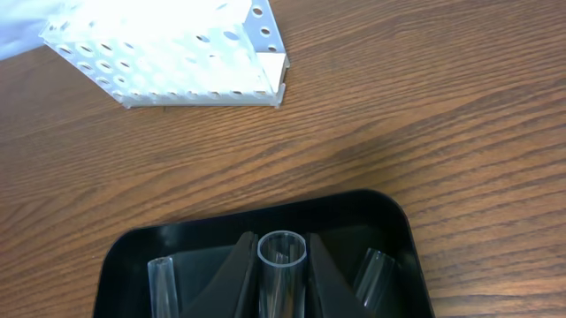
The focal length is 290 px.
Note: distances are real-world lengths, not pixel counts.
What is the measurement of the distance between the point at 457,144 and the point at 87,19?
29.9 centimetres

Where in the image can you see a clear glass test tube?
[283,252]

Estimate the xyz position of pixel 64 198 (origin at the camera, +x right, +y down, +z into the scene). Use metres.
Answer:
(-0.213, 0.036, 0.282)

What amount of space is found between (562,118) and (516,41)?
7.5 centimetres

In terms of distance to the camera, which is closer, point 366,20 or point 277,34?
point 277,34

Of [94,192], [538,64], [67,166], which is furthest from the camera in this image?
[67,166]

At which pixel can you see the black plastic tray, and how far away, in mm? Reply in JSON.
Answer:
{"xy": [398, 230], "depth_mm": 163}

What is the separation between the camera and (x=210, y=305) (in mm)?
59

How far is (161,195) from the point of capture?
0.25 metres

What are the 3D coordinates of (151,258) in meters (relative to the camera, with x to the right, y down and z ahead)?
(-0.093, 0.069, 0.207)

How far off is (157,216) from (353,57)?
8.67 inches

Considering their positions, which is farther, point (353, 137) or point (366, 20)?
point (366, 20)

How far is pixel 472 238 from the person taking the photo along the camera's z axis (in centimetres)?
17.2

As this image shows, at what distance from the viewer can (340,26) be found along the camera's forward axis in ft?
0.93

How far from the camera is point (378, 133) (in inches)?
8.65

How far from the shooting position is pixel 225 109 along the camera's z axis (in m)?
0.28

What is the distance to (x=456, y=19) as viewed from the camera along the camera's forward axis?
0.821 feet

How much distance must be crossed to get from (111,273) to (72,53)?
0.600 ft

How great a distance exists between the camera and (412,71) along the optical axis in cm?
23.8
